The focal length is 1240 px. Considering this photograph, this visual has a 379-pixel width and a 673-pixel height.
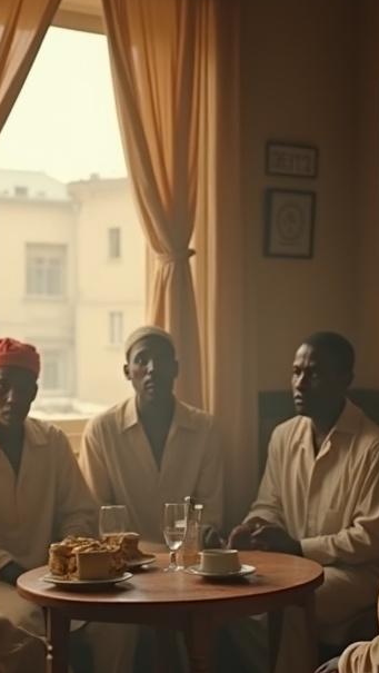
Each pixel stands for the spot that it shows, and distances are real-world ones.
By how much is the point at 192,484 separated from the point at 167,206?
1139mm

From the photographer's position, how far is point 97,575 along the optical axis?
11.3ft

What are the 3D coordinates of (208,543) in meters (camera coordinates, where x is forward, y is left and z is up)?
(3.91, -0.06, -0.66)

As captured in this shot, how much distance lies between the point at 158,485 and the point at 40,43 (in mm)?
1714

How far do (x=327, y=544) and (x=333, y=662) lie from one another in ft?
4.64

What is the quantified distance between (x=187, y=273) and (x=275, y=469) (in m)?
0.91

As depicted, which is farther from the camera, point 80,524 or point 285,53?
point 285,53

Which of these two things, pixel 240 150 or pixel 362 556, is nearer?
pixel 362 556

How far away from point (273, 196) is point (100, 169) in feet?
2.49

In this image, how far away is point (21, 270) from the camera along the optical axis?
5248 mm

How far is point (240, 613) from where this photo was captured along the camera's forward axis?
335cm

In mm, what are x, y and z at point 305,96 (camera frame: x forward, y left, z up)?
(5528, -505, 1049)

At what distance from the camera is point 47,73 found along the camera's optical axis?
17.3 feet

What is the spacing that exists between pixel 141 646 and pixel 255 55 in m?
2.54

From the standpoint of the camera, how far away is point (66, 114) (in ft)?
17.5

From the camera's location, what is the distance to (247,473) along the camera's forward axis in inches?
204

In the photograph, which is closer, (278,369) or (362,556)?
(362,556)

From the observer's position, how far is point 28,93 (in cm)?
519

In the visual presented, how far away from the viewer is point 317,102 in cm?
557

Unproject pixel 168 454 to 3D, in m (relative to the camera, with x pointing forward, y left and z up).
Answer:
(4.69, 0.08, -0.45)

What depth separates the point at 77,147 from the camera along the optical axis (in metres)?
5.36
